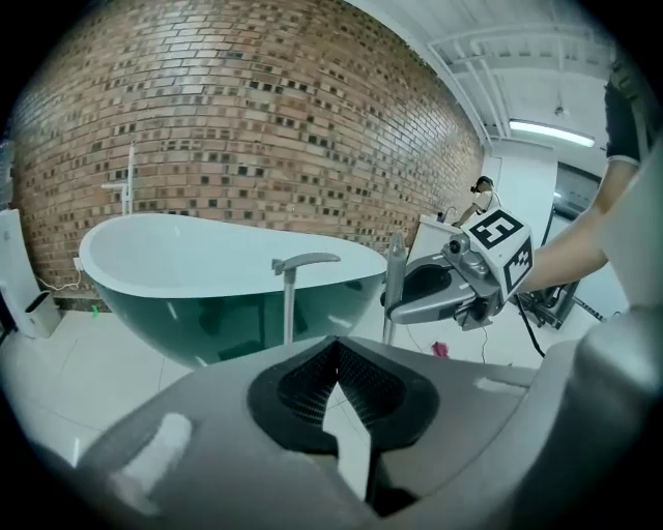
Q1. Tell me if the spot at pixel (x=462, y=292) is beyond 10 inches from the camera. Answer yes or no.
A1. No

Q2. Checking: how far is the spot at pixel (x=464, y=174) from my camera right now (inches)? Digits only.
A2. 66.7

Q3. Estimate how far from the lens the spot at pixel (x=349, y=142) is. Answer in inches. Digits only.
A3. 34.0

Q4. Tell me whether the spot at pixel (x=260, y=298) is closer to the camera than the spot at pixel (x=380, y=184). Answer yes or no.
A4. Yes

